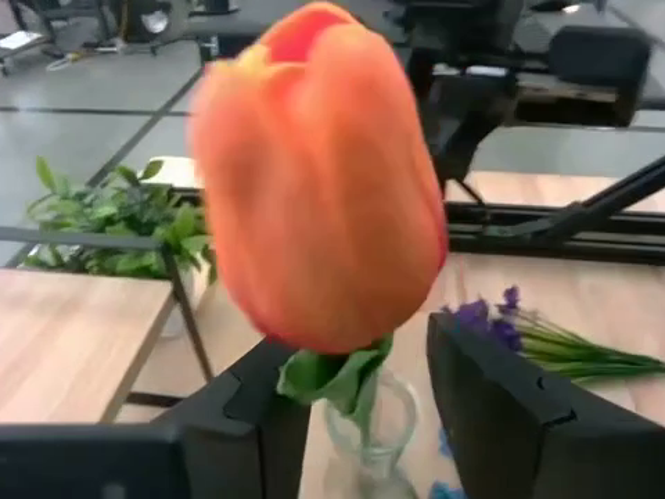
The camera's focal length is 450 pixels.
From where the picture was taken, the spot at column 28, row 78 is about 329cm away.
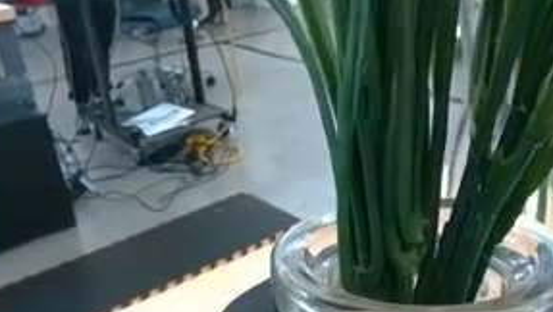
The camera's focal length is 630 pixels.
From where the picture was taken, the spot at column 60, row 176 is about 252cm away.
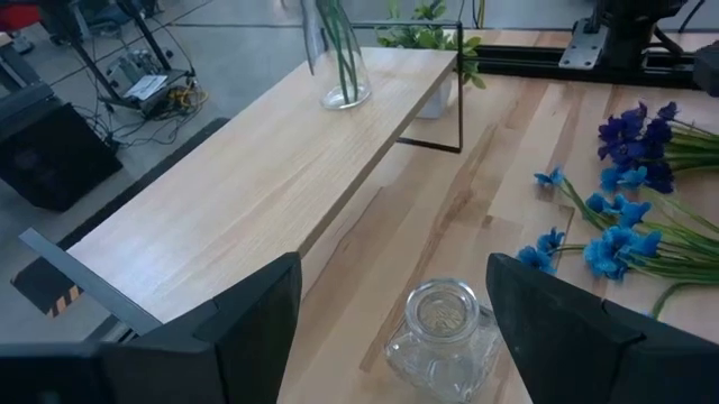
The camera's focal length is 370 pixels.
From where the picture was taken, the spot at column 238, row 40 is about 356cm away.
